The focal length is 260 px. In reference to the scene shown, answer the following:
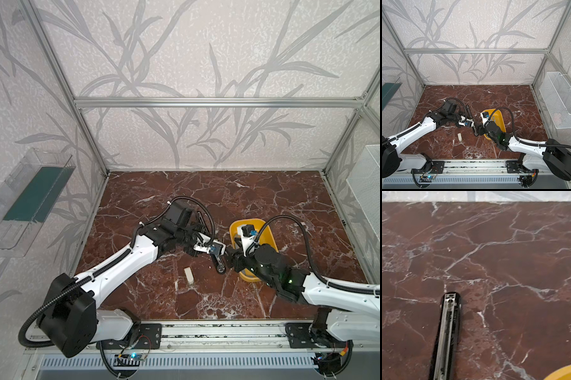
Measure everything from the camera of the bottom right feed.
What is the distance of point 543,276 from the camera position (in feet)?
1.318

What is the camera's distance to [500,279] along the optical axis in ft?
1.334

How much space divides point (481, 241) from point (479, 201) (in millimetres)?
138

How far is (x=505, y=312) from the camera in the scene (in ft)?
1.177

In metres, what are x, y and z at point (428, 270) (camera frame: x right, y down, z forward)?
(-0.079, -0.022, 0.440)

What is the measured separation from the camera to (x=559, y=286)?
1.263ft

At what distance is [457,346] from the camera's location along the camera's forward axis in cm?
32.1

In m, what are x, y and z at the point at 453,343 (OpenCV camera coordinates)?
(-0.026, 0.060, 0.291)

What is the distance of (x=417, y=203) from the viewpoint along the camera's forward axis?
2.092ft

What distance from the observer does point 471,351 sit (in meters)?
0.315

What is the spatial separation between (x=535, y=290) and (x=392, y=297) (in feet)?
0.661

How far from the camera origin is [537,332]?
331mm

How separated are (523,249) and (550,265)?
0.054 metres

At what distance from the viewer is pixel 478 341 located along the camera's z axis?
326 millimetres

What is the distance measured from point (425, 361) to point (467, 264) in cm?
18.2

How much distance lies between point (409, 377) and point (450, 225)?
0.322 m

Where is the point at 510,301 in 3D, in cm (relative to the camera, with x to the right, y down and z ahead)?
(4.0, 2.1, 37.3)
